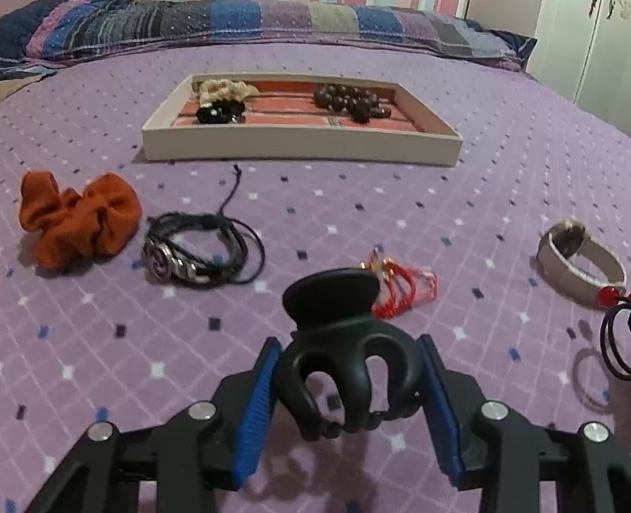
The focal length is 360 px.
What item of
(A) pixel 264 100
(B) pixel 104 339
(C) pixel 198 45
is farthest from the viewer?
(C) pixel 198 45

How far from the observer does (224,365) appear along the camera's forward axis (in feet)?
0.53

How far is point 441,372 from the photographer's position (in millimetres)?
89

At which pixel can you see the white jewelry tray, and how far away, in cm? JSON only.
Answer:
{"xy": [299, 142], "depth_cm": 33.0}

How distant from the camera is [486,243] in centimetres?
25.5

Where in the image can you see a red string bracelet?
(400, 287)

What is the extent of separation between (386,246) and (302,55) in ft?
2.53

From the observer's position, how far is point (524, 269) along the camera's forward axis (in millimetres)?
235

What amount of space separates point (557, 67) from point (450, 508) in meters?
1.83

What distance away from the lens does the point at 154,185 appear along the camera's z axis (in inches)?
11.21

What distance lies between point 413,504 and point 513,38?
5.714 ft

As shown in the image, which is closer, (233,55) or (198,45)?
(233,55)

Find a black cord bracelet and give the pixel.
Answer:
(203, 249)

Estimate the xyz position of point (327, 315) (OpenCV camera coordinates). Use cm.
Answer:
(0.4, 1.9, 11.2)

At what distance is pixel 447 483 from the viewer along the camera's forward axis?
124mm

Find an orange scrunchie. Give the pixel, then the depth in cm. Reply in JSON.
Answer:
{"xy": [76, 217], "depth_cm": 18.2}

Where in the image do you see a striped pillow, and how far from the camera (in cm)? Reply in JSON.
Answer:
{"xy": [241, 24], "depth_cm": 93.2}

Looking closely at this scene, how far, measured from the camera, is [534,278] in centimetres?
22.7

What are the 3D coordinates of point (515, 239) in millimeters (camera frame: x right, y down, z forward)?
(165, -14, 263)

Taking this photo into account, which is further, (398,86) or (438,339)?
(398,86)

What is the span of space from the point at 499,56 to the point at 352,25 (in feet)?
2.17

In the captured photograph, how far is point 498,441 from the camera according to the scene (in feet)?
0.20
